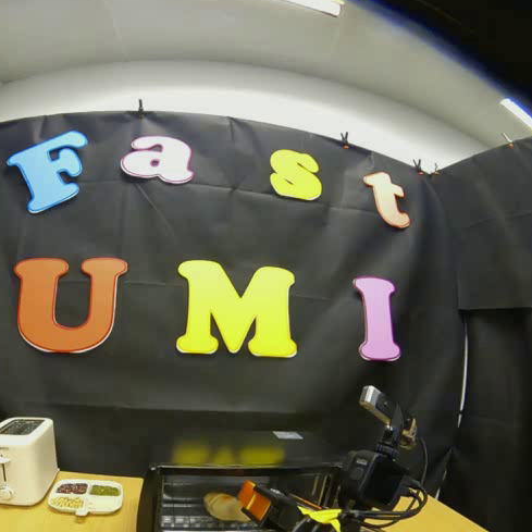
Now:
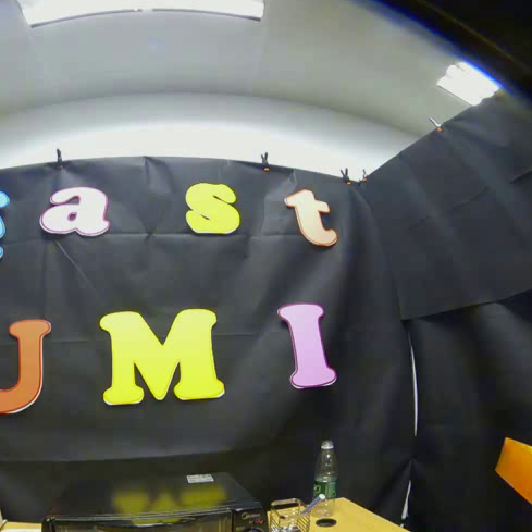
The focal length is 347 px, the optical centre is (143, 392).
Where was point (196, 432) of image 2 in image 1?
[264, 390]
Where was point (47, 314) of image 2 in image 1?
[123, 254]
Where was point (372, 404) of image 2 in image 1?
[426, 386]
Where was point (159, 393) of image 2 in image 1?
[233, 346]
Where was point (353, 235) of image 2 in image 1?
[423, 222]
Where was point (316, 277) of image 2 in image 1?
[387, 256]
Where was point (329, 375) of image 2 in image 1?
[394, 351]
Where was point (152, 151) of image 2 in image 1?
[235, 114]
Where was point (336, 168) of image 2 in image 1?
[410, 158]
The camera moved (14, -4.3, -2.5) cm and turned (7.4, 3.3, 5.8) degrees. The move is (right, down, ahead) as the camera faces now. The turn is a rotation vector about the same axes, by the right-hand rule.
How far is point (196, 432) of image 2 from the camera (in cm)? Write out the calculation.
Same point in image 1: (264, 390)
Lens distortion: too large to triangulate
Depth by eye ≈ 96.6 cm
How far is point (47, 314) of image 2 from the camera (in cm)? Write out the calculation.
Same point in image 1: (123, 254)
Lens distortion: too large to triangulate
Depth by eye ≈ 97.4 cm
